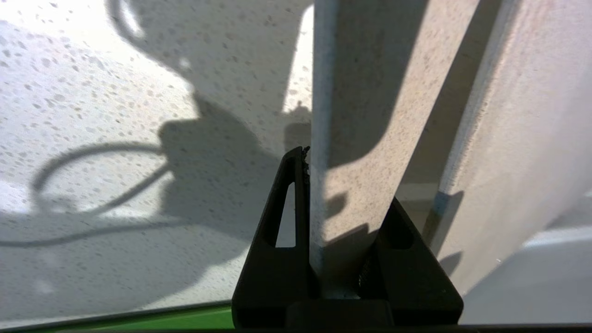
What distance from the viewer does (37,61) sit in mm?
147

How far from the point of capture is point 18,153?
0.561ft

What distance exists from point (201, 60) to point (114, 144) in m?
0.076

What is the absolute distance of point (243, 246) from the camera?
0.258 m

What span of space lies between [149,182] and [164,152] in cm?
2.7

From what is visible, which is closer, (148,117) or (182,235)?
(148,117)

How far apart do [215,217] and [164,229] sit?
0.128 ft

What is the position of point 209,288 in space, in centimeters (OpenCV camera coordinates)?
(-8.3, 11.4, 28.2)

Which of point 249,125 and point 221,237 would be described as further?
point 221,237

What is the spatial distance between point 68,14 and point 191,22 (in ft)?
0.181

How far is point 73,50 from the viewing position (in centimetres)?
14.8

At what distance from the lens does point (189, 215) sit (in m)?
0.225

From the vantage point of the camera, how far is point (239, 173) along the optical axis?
0.211 m

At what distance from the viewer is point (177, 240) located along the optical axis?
9.32 inches

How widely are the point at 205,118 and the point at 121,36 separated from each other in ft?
0.192

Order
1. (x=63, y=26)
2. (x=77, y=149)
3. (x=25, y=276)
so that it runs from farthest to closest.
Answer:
(x=25, y=276) → (x=77, y=149) → (x=63, y=26)

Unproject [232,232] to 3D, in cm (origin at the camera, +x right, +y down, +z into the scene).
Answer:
(-5.2, 5.3, 24.4)

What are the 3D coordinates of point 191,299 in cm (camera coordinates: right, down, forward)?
(-10.1, 12.6, 28.6)

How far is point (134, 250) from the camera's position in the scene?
0.233 m

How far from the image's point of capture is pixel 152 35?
15.1 cm

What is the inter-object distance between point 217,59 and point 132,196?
0.113 m

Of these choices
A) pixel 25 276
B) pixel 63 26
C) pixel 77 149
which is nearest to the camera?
pixel 63 26

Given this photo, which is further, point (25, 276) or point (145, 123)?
point (25, 276)
